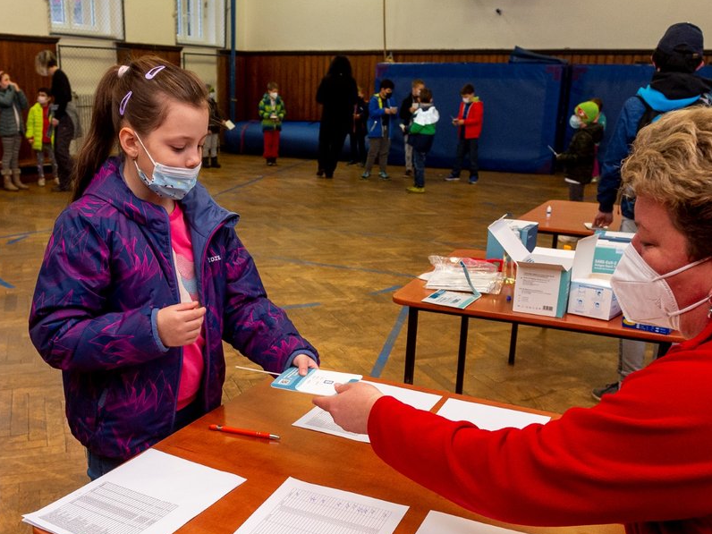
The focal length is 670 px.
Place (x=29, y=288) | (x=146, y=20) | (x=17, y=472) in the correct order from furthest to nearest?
(x=146, y=20) > (x=29, y=288) > (x=17, y=472)

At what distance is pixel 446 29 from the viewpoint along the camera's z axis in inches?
523

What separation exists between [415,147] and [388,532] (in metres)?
8.80

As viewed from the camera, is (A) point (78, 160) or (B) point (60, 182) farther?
(B) point (60, 182)

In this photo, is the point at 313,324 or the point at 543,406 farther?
the point at 313,324

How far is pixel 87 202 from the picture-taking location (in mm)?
1464

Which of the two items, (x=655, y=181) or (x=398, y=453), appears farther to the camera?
(x=398, y=453)

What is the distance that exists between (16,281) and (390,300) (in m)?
2.67

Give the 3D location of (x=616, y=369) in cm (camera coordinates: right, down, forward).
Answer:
(146, 58, 371)

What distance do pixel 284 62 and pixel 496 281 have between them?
13.5 metres

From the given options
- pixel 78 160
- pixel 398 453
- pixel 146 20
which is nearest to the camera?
pixel 398 453

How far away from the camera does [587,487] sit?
33.0 inches

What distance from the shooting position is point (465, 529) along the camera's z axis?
3.77 feet

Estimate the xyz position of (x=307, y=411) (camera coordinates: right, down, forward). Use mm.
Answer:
(-114, 338, 1590)

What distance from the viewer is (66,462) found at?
268cm

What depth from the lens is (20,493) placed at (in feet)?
8.13

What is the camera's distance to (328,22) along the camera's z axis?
1449 cm

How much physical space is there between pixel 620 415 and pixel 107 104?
4.25 ft

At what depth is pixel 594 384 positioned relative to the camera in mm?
3500

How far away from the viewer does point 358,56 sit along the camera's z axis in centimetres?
1425

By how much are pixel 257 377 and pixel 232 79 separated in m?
12.4

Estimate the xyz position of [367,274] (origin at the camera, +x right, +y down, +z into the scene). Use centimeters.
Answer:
(9, 6, 530)

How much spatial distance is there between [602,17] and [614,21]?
0.78ft
